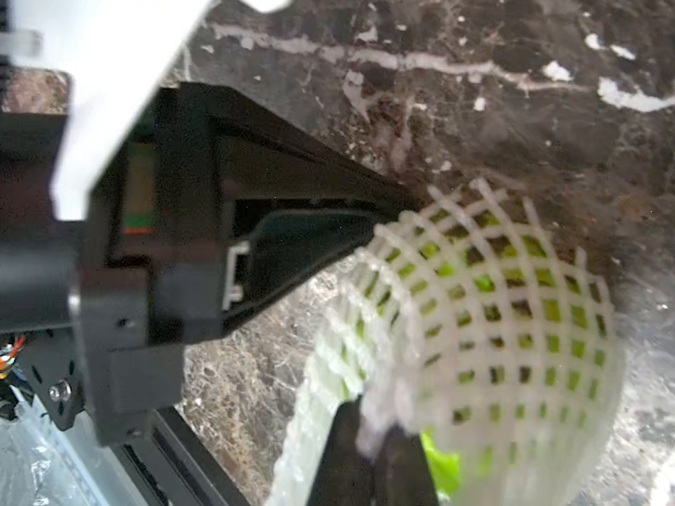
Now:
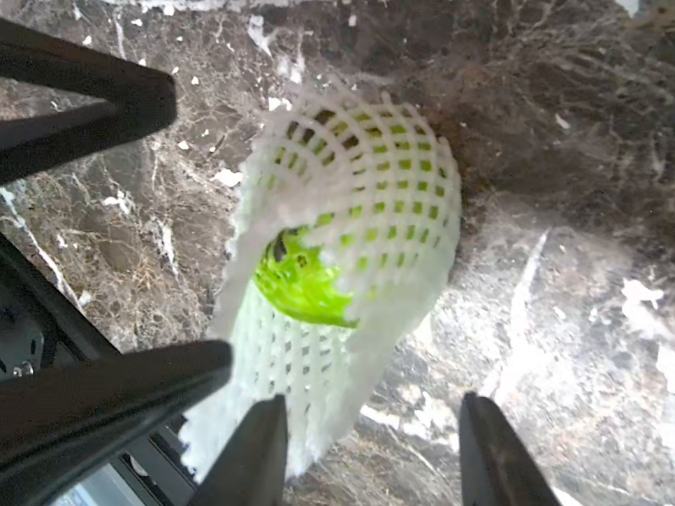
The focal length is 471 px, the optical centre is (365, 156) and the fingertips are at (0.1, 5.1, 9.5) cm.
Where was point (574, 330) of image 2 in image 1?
out of view
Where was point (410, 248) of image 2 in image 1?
[561, 435]
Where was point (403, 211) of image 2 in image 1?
[556, 384]
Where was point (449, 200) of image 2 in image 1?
[607, 368]
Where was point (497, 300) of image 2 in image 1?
[635, 472]
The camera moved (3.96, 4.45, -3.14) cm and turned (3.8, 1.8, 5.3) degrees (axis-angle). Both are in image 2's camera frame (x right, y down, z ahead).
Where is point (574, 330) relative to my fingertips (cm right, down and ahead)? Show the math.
Same point in image 1: out of view, so can't triangulate
Estimated depth ~ 16.4 cm
Right of the camera ~ 7.3 cm
Down from the camera ~ 5.6 cm
From the fingertips = (right, down, depth) - fingertips = (7.3, 5.6, 16.4) - (0.1, 5.1, 9.5) = (7.2, 0.5, 6.9) cm
Would closing now pinch that exact spot? no
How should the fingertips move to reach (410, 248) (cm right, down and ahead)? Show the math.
Same point in image 1: (561, 435)
Lens distortion: small
With the camera's turn undone = (561, 435) rotated by (-3.8, -1.8, -5.3) degrees = (578, 455)
Shift in y = 455 - 248 = 207 px
Pixels from centre = 455 - 156 = 299 px
Depth = (focal length * move down - pixels from centre * move ahead) / shift = (471 * 4.45 - 299 * (-3.14)) / 207 = (2095.95 - (-938.86)) / 207 = 3034.81 / 207 = 14.7 cm
Right of the camera ~ 1.4 cm
Down from the camera ~ 2.7 cm
From the fingertips = (right, down, depth) - fingertips = (1.4, 2.7, 14.7) - (0.1, 5.1, 9.5) = (1.3, -2.4, 5.2) cm
Would closing now pinch that exact spot? no
